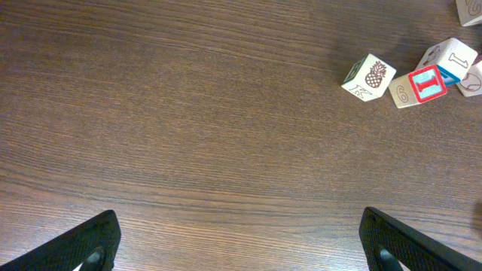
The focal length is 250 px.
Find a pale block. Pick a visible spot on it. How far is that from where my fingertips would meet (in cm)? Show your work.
Where the fingertips would meet: pixel (239, 222), depth ≈ 9.5 cm
Pale block: pixel (372, 74), depth ≈ 22.4 cm
Forward = object depth - fingertip depth = 22.4 - 9.5 = 12.9 cm
Right of the fingertips ≈ 12.2 cm
Down from the fingertips ≈ -9.1 cm
Total distance = √(forward² + right² + down²) = √(12.9² + 12.2² + (-9.1)²) = 20.0 cm
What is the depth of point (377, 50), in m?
0.257
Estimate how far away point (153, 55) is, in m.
0.251
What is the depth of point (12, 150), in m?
0.242
